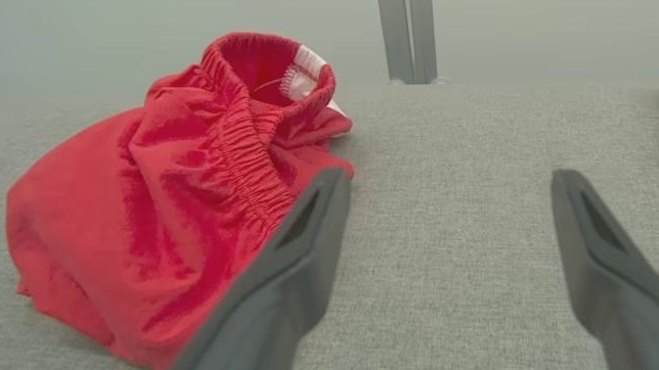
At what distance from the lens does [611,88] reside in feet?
1.25

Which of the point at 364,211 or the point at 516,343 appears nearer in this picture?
the point at 516,343

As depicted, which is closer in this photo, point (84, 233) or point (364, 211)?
point (84, 233)

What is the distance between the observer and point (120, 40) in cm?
86.2

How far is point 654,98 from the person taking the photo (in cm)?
35.0

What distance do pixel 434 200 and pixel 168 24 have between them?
664 mm

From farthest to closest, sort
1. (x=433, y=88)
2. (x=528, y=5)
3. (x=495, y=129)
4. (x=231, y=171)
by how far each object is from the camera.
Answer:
1. (x=528, y=5)
2. (x=433, y=88)
3. (x=495, y=129)
4. (x=231, y=171)

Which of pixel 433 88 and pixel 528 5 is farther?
pixel 528 5

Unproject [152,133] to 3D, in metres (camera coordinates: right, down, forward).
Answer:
(-0.080, -0.024, 0.252)

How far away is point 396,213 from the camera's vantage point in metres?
0.29

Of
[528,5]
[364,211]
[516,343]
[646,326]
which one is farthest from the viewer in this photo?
[528,5]

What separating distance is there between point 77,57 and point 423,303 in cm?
85.4

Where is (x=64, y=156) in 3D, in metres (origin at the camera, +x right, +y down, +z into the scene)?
(-0.120, -0.014, 0.258)

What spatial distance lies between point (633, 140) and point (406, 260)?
0.18 m

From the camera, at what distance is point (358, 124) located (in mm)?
385

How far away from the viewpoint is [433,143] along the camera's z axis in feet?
1.12

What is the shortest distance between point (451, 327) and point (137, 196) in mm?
148

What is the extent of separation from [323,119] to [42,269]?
163mm

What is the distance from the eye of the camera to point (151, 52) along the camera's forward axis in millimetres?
858

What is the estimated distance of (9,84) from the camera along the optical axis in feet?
3.23

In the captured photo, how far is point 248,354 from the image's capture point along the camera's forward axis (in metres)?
0.07

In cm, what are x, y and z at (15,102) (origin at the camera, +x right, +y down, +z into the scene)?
(-31.6, -8.6, 57.2)

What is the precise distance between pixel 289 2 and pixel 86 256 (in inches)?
23.27
